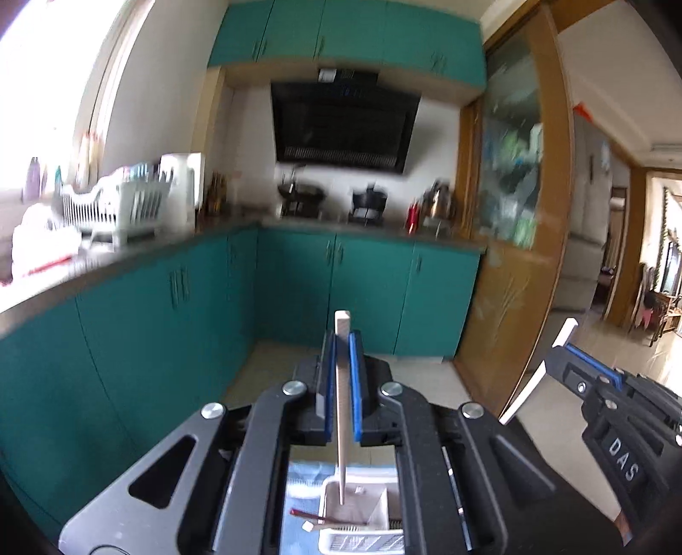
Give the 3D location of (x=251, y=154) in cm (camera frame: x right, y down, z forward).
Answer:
(-66.4, -86.1, 172.2)

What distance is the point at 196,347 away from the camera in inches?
31.80

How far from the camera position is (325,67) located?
1.279 meters

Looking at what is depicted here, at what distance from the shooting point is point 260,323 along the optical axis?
1516mm

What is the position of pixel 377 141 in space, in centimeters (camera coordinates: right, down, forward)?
(23.5, -84.4, 154.8)

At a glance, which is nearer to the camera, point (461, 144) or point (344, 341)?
point (344, 341)

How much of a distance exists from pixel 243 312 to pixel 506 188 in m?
1.569

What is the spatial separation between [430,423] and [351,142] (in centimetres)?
174.9

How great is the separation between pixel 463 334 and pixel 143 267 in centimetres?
168.2

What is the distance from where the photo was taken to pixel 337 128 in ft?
4.919

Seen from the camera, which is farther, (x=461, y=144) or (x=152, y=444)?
(x=461, y=144)

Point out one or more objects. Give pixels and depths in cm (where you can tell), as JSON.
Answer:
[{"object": "dark red chopstick", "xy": [324, 519]}, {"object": "dish rack", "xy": [119, 205], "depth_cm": 46.8}, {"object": "white utensil basket", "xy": [358, 540]}, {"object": "blue striped cloth", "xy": [303, 478], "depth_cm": 33.9}, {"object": "pale chopstick", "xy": [341, 384], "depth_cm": 12.0}]

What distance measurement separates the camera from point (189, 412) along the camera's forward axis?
72.1cm

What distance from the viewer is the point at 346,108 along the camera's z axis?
1387mm

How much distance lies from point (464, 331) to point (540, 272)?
751mm

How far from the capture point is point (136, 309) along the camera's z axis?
1.616 ft

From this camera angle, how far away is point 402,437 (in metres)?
0.060

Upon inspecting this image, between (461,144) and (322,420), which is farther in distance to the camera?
(461,144)
